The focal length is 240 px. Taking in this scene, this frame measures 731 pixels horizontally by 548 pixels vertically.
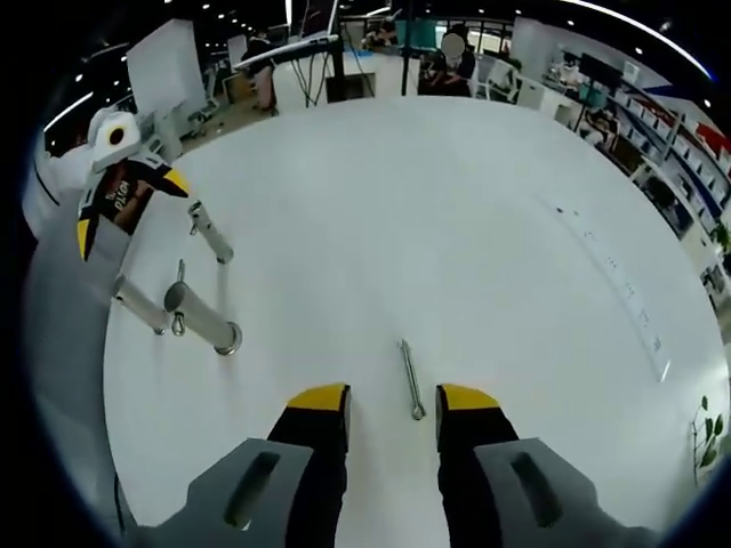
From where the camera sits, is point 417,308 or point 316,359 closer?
point 316,359

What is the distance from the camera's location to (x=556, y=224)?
0.729 ft

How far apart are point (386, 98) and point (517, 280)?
1.731 feet

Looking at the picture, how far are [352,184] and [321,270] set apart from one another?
116 millimetres

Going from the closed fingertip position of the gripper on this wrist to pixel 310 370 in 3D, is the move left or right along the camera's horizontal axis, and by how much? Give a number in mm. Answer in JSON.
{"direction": "left", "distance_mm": 48}

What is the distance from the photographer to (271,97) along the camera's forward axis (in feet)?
8.239

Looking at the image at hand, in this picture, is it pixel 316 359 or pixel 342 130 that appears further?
pixel 342 130

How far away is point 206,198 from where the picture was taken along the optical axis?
9.86 inches

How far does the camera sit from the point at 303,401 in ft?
0.301

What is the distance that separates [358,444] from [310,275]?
12.5 cm

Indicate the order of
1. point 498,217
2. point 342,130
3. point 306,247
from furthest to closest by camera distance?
point 342,130 → point 498,217 → point 306,247

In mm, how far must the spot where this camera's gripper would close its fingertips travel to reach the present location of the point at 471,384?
55

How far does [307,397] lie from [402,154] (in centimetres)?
29.5

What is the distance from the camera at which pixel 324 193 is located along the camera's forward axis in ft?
0.785

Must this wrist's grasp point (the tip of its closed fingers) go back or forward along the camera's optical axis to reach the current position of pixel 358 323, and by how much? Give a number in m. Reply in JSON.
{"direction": "forward", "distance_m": 0.034}

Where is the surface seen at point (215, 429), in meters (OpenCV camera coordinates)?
(-0.112, 0.103, 0.111)

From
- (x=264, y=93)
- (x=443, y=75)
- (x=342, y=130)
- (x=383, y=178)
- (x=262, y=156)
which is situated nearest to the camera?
(x=383, y=178)

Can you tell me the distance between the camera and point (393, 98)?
0.467m

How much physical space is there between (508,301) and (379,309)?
0.100m

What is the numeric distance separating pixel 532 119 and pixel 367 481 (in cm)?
84.3

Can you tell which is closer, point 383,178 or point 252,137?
point 383,178

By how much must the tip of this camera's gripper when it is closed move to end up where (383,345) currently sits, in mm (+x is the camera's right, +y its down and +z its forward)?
(-2, -19, 26)

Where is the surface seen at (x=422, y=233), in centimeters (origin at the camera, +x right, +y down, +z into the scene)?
(3.7, -3.9, 20.6)

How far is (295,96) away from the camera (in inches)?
57.56

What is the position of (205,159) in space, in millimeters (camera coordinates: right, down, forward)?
(-332, -226, 327)

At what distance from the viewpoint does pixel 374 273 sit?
183 millimetres

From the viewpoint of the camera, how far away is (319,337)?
0.505 feet
